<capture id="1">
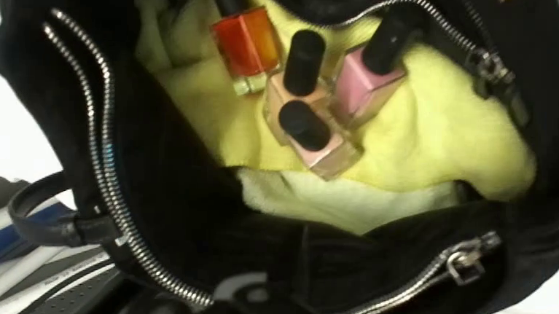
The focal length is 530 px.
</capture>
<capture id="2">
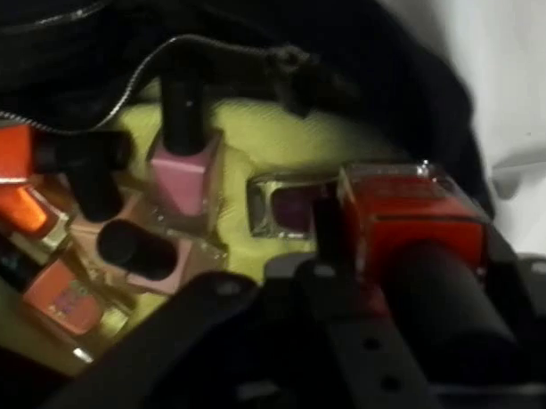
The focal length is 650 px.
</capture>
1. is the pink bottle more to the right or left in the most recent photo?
left
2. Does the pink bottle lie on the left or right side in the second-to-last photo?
right
